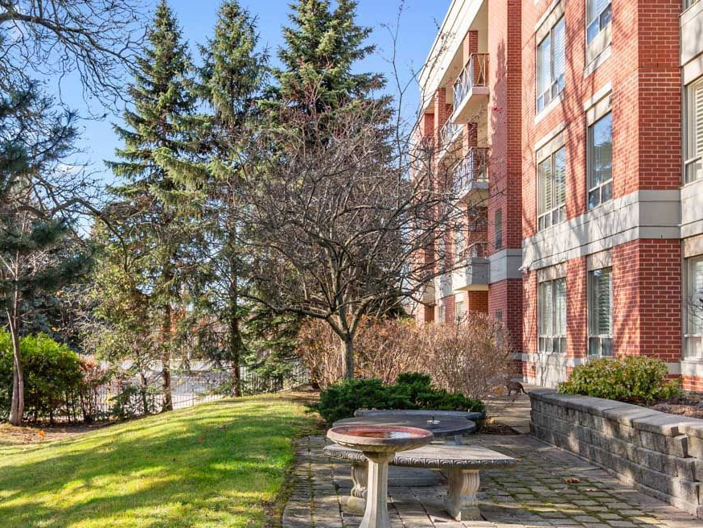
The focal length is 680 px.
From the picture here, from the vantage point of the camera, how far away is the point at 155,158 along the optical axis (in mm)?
21307

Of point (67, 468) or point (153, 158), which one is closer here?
point (67, 468)

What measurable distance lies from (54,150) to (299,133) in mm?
9982

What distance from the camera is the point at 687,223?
13.5m

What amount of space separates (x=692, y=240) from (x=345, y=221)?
6627 mm

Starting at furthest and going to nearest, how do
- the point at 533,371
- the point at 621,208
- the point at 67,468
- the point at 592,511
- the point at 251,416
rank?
1. the point at 533,371
2. the point at 621,208
3. the point at 251,416
4. the point at 67,468
5. the point at 592,511

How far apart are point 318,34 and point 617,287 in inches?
543

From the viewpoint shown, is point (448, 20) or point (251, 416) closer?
point (251, 416)

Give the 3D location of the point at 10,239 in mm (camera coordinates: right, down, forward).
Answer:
(-4366, -304, 8543)

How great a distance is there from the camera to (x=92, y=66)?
23.5ft

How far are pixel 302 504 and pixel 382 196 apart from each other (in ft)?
21.6

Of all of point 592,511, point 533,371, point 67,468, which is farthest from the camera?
point 533,371

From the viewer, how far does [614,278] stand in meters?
14.7

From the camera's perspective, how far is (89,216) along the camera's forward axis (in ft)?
29.0

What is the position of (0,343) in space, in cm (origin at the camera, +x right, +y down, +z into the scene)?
(-908, 205, 1698)

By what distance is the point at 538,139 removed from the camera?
20.0 metres

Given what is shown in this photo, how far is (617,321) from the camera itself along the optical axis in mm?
14308

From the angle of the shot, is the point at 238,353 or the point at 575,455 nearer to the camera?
the point at 575,455

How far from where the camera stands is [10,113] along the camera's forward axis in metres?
7.55

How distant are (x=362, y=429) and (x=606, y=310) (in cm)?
1184

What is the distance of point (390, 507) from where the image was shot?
6.23 metres

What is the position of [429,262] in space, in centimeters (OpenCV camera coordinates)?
(156, 2, 1408)

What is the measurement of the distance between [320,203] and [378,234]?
3.99ft
